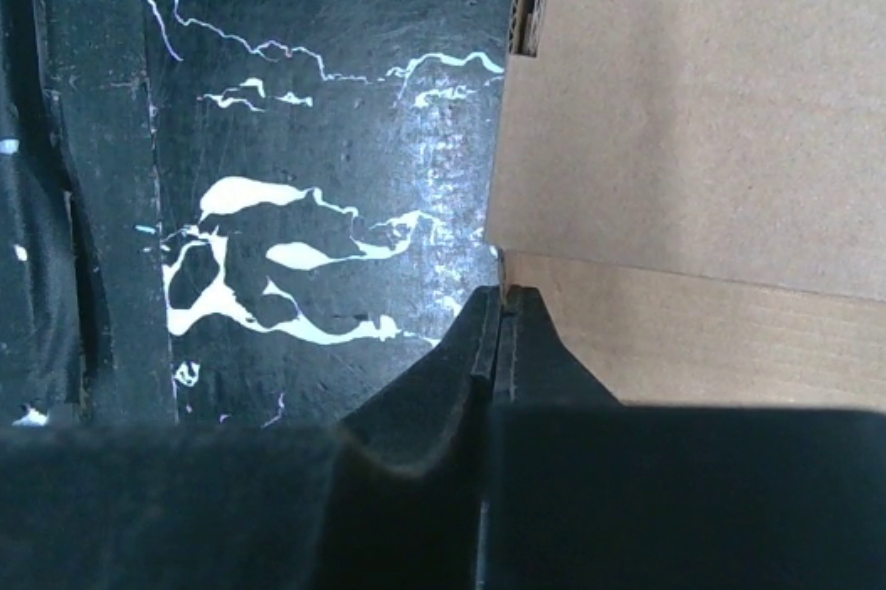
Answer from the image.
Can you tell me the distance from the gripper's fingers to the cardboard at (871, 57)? 8.1 centimetres
